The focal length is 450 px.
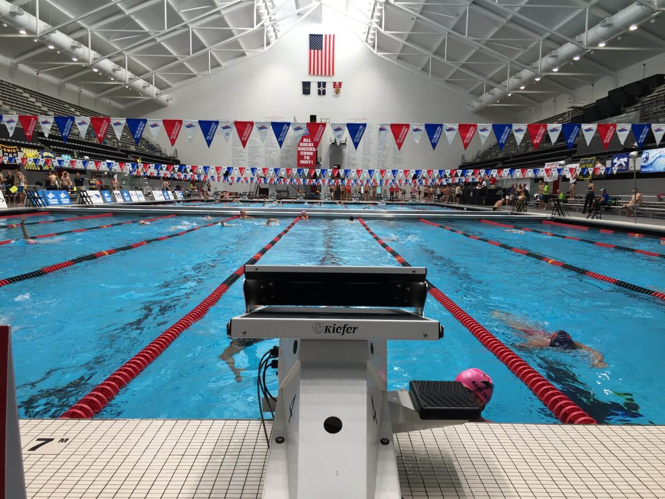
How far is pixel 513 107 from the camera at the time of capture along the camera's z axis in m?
27.6

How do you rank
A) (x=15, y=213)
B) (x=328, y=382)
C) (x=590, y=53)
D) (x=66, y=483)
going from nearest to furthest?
(x=328, y=382)
(x=66, y=483)
(x=15, y=213)
(x=590, y=53)

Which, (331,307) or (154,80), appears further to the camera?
(154,80)

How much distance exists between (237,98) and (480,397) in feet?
93.6

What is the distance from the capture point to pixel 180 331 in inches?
129

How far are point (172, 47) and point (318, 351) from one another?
24.7 metres

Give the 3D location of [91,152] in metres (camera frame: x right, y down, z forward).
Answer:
(-11.34, -4.56, 21.02)

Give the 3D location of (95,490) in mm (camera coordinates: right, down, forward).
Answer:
(-622, 633, 1170)

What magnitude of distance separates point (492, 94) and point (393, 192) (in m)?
8.38

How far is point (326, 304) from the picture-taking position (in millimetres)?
1209

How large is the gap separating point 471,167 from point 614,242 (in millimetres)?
19521

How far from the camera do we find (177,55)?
2078 centimetres

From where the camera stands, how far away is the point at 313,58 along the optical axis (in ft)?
90.4

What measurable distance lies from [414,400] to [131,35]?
21.9 metres

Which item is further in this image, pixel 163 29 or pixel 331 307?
pixel 163 29

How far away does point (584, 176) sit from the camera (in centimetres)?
1541

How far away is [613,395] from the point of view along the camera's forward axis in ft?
8.28

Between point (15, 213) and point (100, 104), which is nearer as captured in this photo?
point (15, 213)

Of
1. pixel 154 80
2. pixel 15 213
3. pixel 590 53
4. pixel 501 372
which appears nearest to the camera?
pixel 501 372

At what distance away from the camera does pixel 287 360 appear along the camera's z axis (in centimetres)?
117

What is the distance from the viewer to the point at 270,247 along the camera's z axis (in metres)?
7.48

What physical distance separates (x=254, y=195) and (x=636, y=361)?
2667 centimetres

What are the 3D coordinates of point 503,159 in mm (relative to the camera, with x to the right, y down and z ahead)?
(9556, -5044, 24859)
